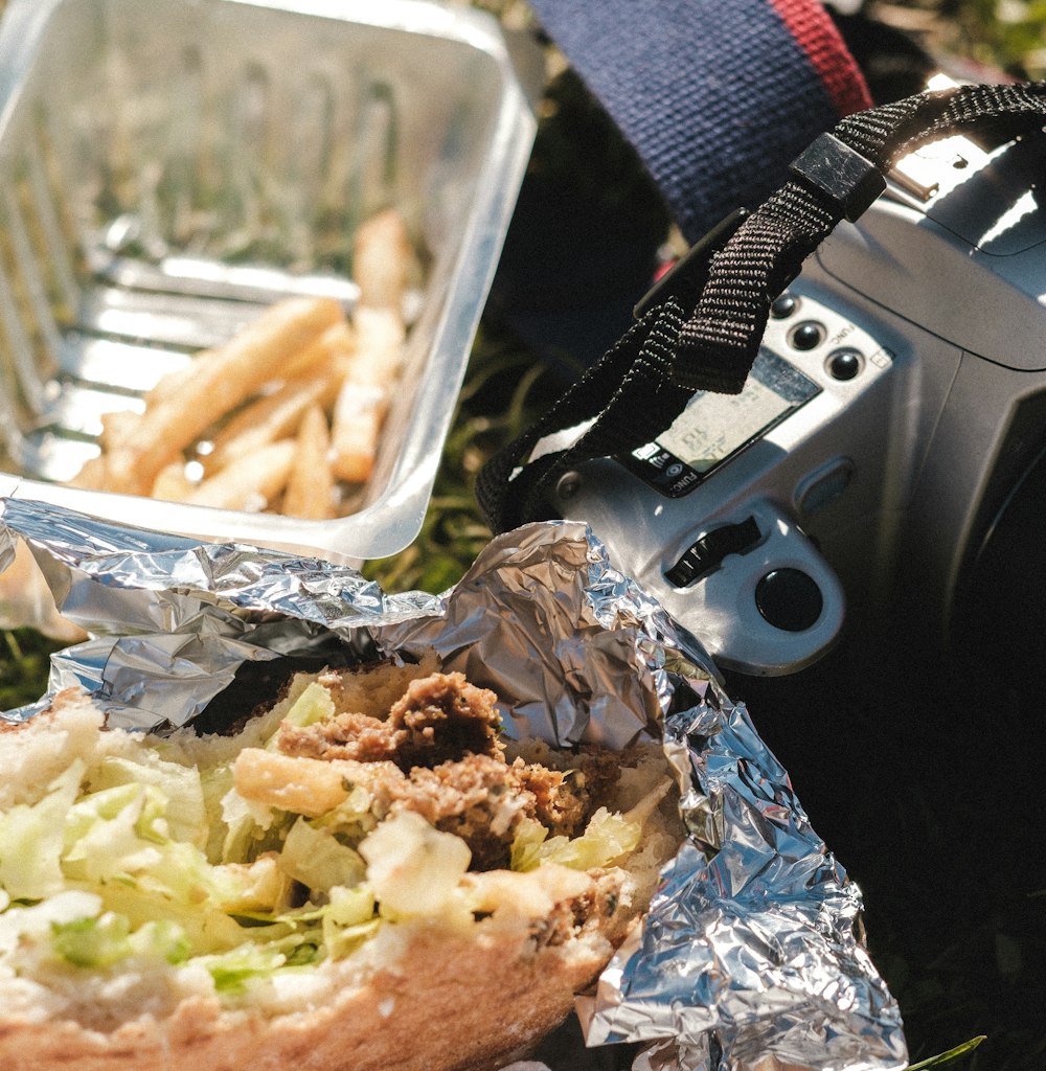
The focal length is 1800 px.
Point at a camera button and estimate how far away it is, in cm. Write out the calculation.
Pixel: (789, 599)
Edge pixels: (759, 580), (818, 617)
Size in pixels = sqrt((818 - 759)^2 + (617 - 580)^2) = 70 px
True size: about 1.3 cm
Depth = focal length * true size / size in pixels = 1800 * 1.3 / 70 = 33.4 cm
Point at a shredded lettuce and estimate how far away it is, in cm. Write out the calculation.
Pixel: (575, 848)
Edge pixels: (510, 852), (640, 835)
Size in pixels = sqrt((640 - 510)^2 + (852 - 835)^2) = 131 px
True size: about 2.3 cm
Depth = focal length * true size / size in pixels = 1800 * 2.3 / 131 = 31.6 cm
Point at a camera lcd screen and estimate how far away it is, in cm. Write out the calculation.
Pixel: (722, 427)
Edge pixels: (642, 478), (801, 372)
Size in pixels = sqrt((801 - 642)^2 + (478 - 372)^2) = 191 px
True size: about 3.8 cm
Depth = focal length * true size / size in pixels = 1800 * 3.8 / 191 = 35.8 cm
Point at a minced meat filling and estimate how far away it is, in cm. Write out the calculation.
Pixel: (457, 766)
Edge pixels: (283, 727), (589, 807)
Size in pixels = sqrt((589 - 283)^2 + (807 - 727)^2) = 316 px
True size: about 5.5 cm
Depth = focal length * true size / size in pixels = 1800 * 5.5 / 316 = 31.3 cm
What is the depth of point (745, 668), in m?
0.337
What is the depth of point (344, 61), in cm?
49.1
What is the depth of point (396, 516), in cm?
38.9
